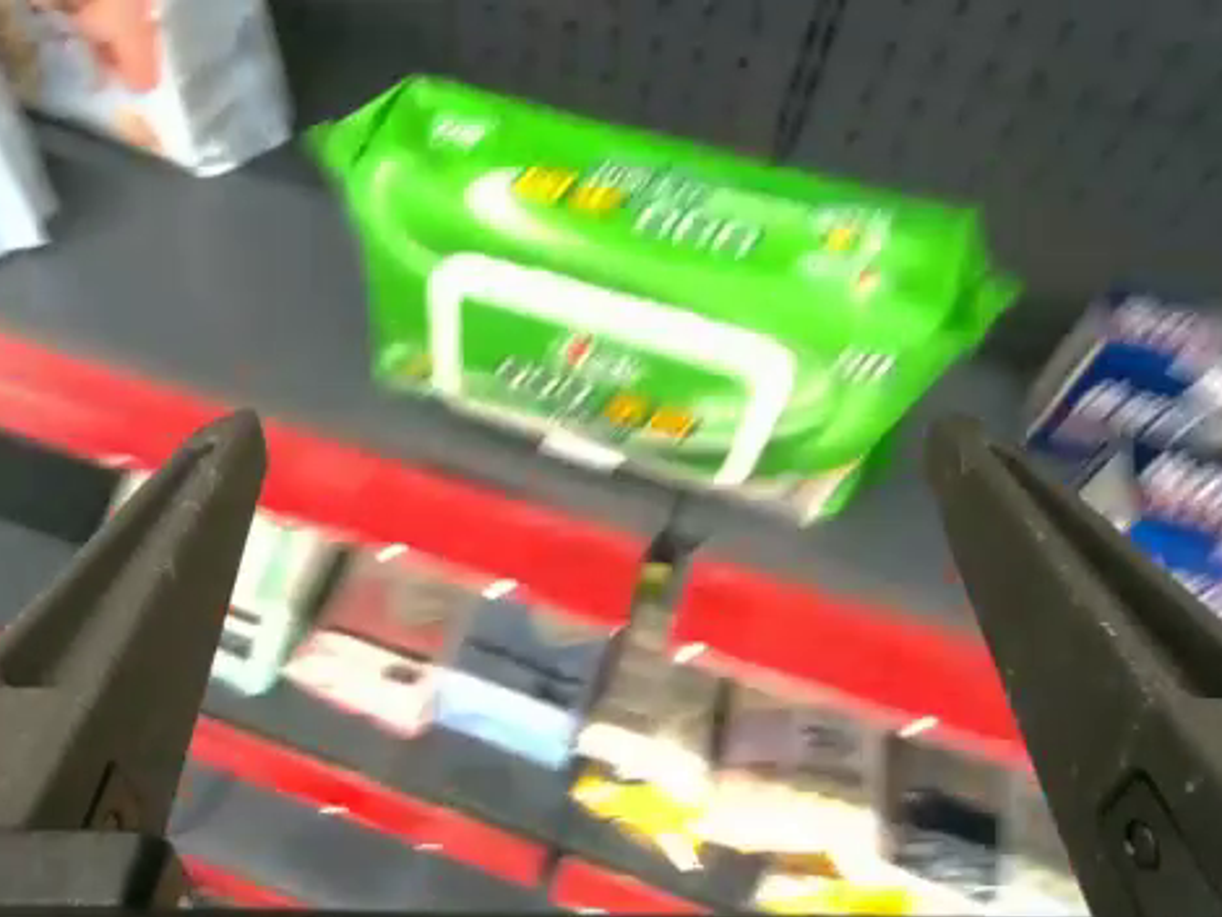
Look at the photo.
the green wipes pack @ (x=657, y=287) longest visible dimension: 18.4 cm.
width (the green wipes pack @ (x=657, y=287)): 11.6 cm.
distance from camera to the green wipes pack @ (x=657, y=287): 25.3 cm.
